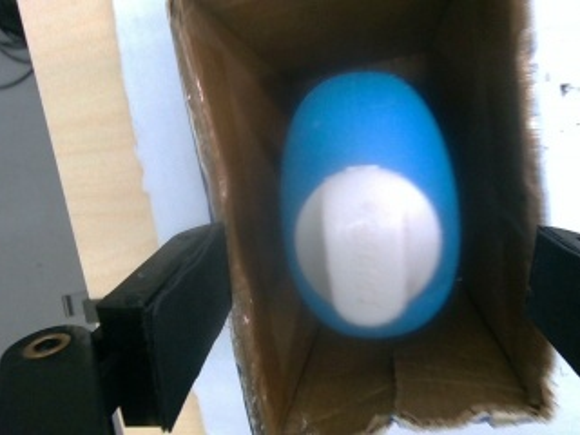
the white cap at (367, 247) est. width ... 1.2 inches
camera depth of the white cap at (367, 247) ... 3.2 inches
